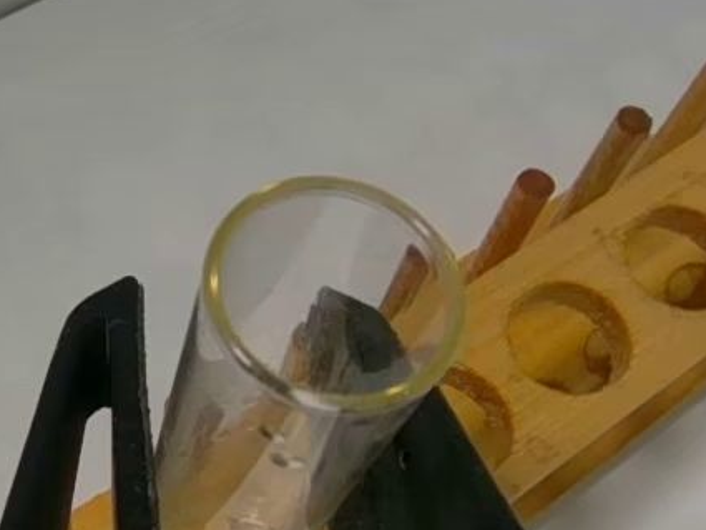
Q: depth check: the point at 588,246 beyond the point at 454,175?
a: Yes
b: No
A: b: No
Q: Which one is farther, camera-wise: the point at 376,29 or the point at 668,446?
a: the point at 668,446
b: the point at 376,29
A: b: the point at 376,29
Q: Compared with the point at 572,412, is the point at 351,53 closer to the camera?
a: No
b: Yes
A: a: No
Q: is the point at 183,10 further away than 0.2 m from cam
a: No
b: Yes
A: b: Yes
